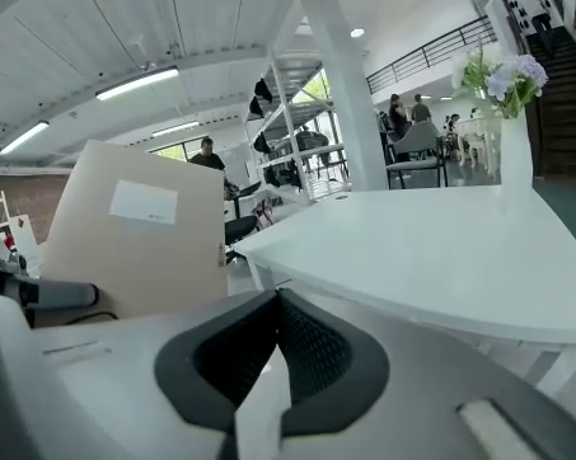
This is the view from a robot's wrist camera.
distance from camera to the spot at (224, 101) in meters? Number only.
3.75

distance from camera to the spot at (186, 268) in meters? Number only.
0.25

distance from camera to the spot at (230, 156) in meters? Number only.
5.33

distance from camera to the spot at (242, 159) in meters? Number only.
5.45

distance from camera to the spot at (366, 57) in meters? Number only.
5.56

